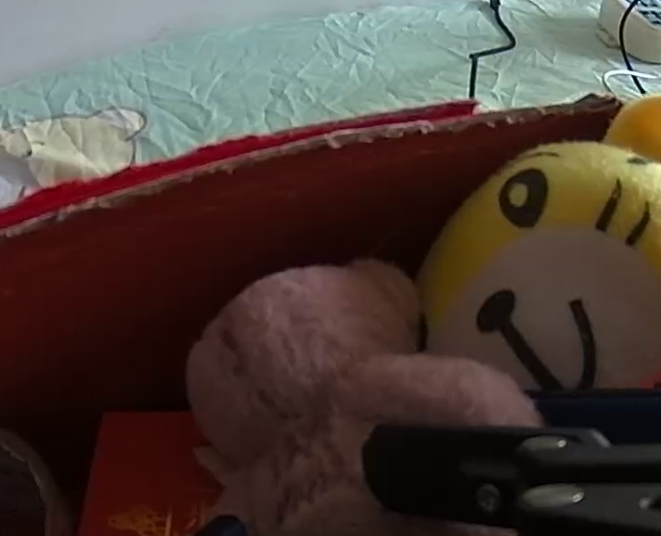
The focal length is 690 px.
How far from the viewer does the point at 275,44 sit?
534 mm

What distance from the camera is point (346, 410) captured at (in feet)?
0.515

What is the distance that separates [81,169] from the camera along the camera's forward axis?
407 millimetres

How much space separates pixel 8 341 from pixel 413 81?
37.2cm

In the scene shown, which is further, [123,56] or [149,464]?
[123,56]

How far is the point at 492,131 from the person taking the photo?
20.5 centimetres

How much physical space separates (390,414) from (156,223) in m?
0.083

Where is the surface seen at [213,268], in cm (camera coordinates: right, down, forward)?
(-3.4, 0.0, 20.0)

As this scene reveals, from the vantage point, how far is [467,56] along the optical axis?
51.9 cm

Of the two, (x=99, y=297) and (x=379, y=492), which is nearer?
(x=379, y=492)

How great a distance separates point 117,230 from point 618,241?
13.0cm

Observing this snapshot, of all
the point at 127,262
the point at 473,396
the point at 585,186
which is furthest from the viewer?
the point at 127,262

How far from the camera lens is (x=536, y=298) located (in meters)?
0.168

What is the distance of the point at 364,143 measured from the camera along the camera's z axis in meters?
0.193

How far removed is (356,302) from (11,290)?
0.317 ft

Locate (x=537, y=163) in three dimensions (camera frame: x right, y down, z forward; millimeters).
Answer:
(56, -30, 184)

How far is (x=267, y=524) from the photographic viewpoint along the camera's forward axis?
0.148 m

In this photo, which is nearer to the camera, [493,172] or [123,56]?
[493,172]

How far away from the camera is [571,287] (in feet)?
0.535

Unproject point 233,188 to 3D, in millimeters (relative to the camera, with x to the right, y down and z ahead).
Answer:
(-27, -22, 187)

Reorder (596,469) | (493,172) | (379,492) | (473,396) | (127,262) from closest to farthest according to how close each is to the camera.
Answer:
1. (596,469)
2. (379,492)
3. (473,396)
4. (127,262)
5. (493,172)

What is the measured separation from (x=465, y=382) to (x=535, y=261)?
4.0cm
